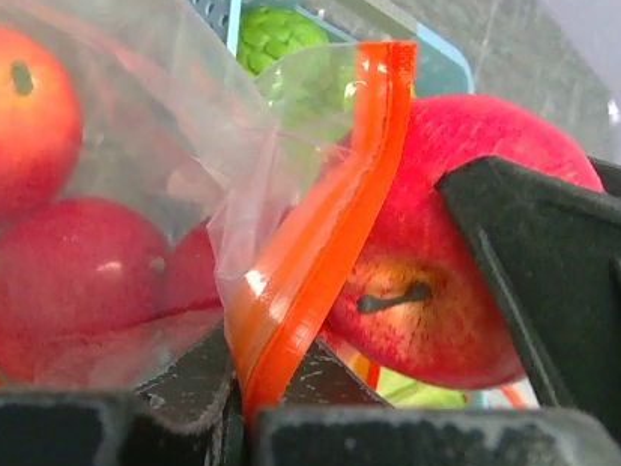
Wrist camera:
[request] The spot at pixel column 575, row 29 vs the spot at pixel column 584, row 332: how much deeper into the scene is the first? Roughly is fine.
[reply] 0.69 metres.
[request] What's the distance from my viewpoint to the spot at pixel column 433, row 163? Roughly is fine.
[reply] 0.13 metres.
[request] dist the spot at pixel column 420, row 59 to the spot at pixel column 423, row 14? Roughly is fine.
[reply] 0.18 metres.
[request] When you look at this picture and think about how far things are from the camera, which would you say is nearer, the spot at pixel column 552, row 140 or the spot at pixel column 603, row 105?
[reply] The spot at pixel column 552, row 140.
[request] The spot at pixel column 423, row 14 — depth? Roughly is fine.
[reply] 0.56 metres.
